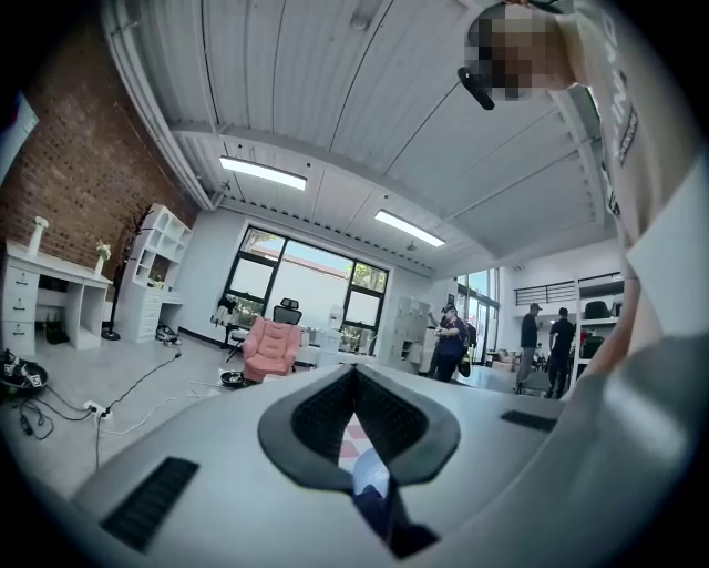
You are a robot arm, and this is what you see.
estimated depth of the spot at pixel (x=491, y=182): 1.5m
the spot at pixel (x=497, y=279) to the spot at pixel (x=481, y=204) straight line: 4.8m
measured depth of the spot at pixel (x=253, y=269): 3.4m
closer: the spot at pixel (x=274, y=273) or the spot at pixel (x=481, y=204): the spot at pixel (x=481, y=204)
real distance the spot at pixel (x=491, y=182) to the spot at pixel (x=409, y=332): 3.2m
